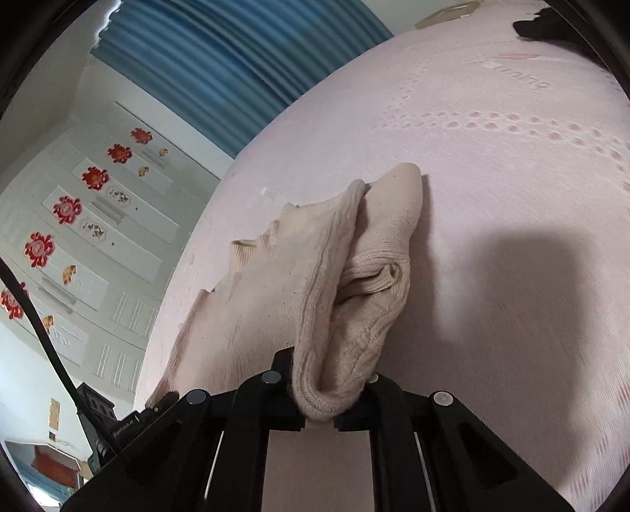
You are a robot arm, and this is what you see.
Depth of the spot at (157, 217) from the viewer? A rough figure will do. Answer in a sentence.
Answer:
Its depth is about 169 centimetres.
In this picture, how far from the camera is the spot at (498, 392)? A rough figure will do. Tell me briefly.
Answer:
9 centimetres from the camera.
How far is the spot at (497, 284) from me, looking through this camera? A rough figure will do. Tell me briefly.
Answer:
Close to 12 centimetres.
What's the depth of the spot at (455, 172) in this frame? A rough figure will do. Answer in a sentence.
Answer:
It's 18 centimetres away.
